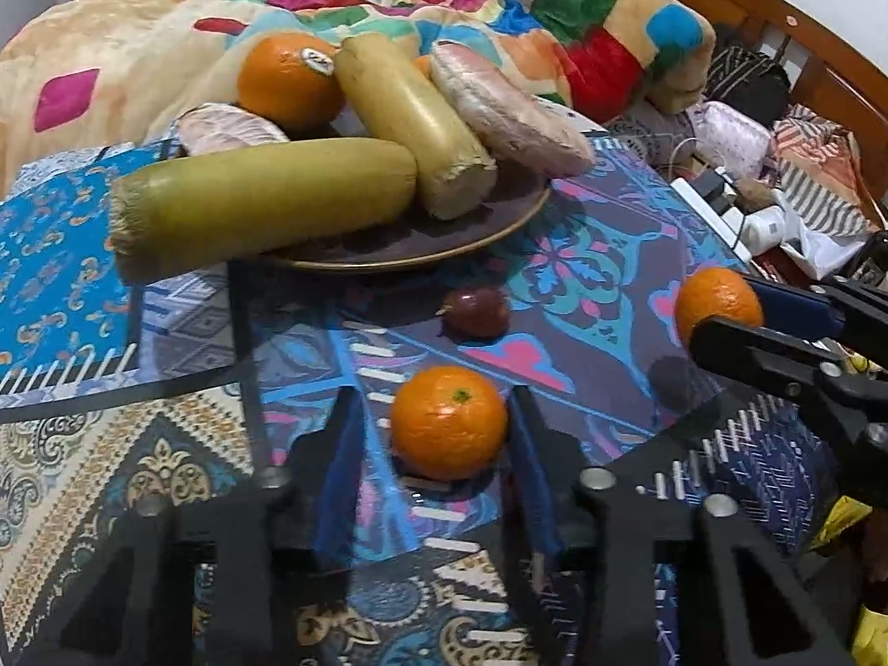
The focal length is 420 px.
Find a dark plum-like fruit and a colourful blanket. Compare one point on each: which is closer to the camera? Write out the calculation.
Dark plum-like fruit: at (477, 312), depth ≈ 14.6 cm
Colourful blanket: at (160, 40), depth ≈ 36.4 cm
Comparison: 14.6 < 36.4
Closer: dark plum-like fruit
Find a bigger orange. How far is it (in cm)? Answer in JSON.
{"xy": [719, 305], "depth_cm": 11.6}
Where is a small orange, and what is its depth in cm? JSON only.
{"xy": [449, 433], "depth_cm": 10.2}
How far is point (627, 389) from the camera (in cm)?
14.4
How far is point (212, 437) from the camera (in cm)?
11.2
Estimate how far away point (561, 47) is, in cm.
53.5
